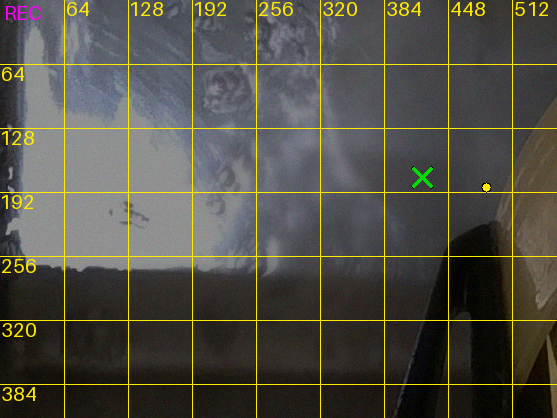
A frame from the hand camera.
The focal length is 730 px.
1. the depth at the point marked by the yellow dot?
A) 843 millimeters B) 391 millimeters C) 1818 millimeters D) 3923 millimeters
B
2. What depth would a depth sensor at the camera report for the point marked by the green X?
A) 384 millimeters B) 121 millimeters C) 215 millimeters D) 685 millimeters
A
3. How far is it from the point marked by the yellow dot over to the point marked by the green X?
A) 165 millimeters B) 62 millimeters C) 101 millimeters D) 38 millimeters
D
